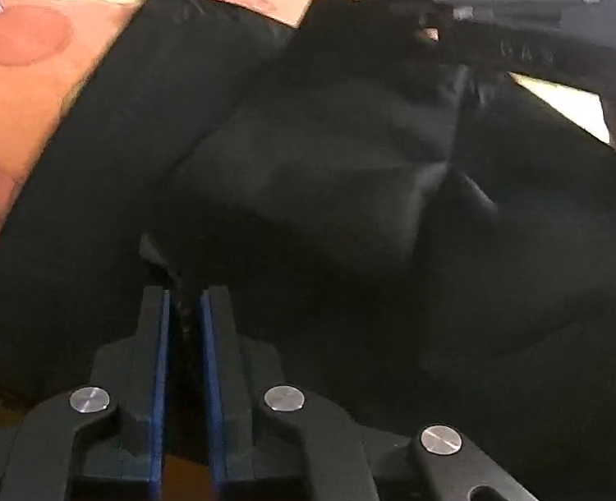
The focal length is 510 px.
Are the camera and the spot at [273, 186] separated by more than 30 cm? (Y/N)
N
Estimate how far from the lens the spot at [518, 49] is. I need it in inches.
6 in
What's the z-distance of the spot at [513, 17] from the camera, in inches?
5 in
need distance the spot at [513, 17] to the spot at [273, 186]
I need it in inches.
4 in
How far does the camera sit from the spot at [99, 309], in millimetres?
138 mm
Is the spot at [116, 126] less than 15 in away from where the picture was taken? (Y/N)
Y
